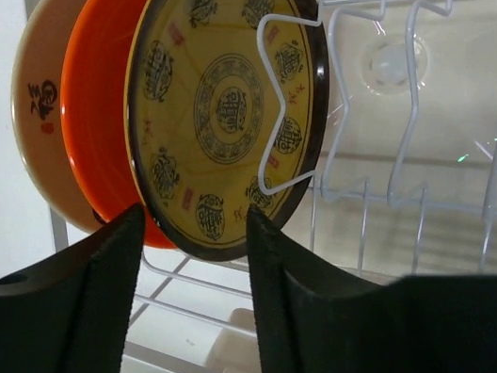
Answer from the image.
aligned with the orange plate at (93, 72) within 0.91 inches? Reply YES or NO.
NO
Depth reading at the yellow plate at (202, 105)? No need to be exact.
6 inches
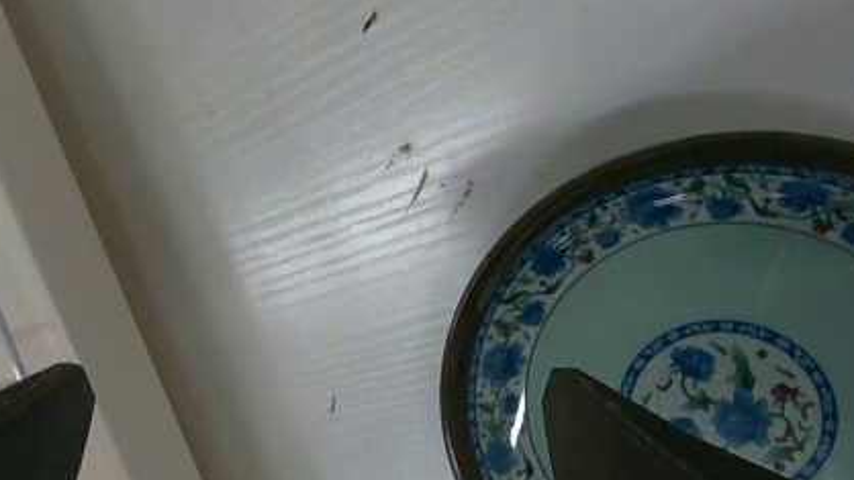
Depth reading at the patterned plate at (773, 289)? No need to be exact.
8 inches
